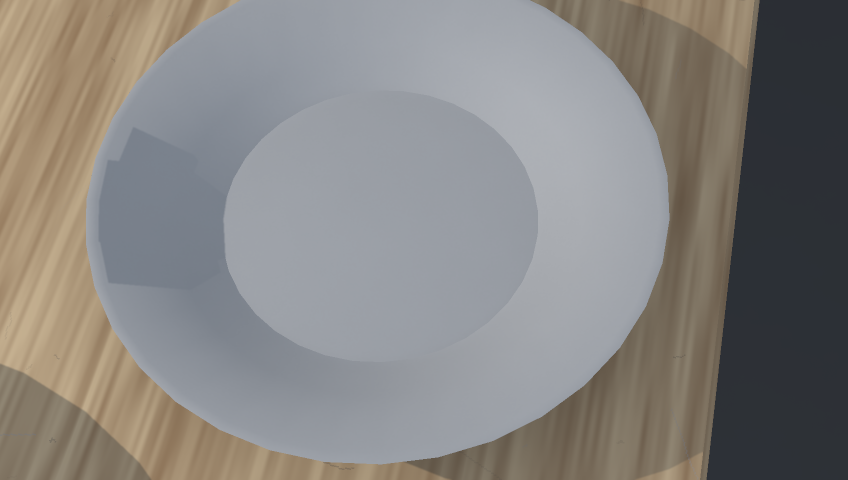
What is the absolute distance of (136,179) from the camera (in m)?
0.395

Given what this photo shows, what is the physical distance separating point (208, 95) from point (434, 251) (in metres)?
0.090

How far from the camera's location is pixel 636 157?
0.391m

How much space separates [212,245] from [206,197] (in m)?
0.017

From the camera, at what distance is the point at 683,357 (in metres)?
0.378

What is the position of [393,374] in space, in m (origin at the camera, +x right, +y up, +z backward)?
(-0.009, -0.039, -0.371)

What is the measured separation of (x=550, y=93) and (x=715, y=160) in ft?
0.187

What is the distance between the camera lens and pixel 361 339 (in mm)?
379

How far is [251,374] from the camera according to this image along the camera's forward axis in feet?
1.199

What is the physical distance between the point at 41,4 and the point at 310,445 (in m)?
0.203

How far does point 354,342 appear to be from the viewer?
0.379m

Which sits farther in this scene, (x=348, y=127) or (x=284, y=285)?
(x=348, y=127)

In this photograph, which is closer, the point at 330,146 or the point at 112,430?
the point at 112,430

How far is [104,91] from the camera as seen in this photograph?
43.3 centimetres

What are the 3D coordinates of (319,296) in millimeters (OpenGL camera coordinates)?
(-31, -17, -387)

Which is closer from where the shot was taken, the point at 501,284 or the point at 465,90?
the point at 501,284

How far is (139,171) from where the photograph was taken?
1.301 ft
